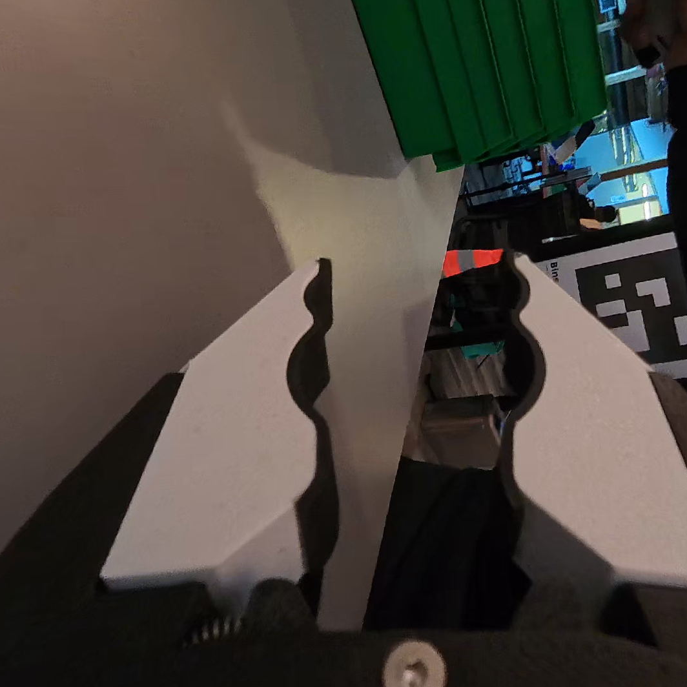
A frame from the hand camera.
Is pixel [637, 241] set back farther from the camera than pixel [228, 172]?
Yes.
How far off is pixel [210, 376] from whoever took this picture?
3.8 in.
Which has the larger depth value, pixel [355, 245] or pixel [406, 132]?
Pixel [406, 132].
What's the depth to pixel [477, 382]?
153.6 in.
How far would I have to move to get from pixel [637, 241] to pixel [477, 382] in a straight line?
131.0 in.
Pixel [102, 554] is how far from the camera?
2.8 in.
